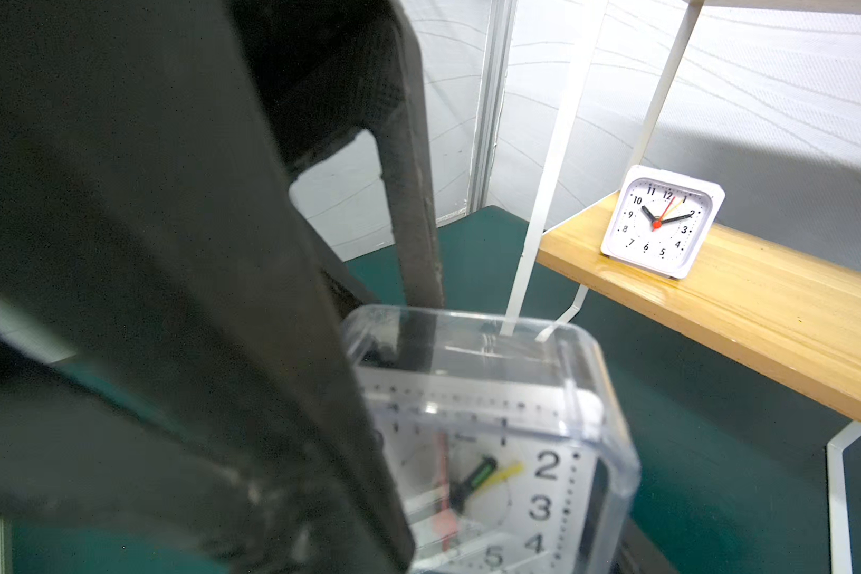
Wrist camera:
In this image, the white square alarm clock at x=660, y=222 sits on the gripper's right.
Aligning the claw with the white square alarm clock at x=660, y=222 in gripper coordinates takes 14.5 cm to the right and 2.1 cm up.
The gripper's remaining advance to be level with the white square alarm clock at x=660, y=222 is 17.6 cm.
